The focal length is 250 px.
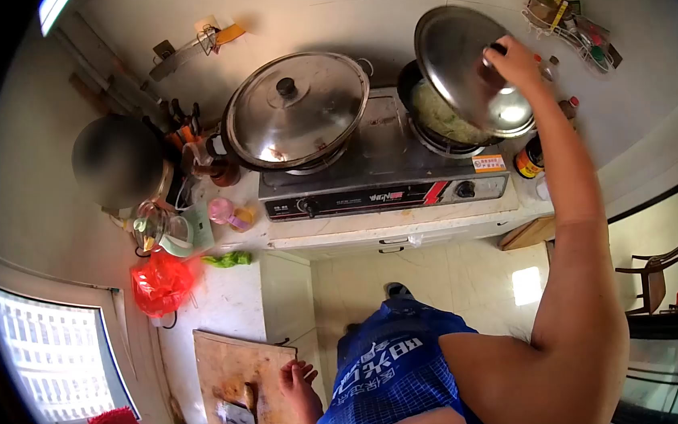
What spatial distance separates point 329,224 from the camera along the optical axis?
733 mm

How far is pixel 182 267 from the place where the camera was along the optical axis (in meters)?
0.729

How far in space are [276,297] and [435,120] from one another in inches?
33.22

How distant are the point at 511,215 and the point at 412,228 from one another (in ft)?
1.124

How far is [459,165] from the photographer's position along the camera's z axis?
1.948 ft

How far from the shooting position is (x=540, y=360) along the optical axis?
14.9 cm

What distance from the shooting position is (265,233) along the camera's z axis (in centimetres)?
76.6

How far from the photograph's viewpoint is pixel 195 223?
793 mm

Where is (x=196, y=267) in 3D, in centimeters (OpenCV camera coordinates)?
(-50.6, 19.3, 75.9)

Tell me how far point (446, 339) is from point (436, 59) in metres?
0.463

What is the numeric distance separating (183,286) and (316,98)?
2.468ft

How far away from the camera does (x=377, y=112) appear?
69.2cm

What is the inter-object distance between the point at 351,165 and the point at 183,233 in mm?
600

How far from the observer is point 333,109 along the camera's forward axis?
523 millimetres

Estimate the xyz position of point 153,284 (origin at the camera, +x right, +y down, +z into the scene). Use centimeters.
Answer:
(-61.9, 23.6, 62.9)

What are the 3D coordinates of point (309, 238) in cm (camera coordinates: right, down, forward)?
(-8.9, 8.0, 74.1)

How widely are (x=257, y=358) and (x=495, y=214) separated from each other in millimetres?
862

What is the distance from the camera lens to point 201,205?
2.627 ft
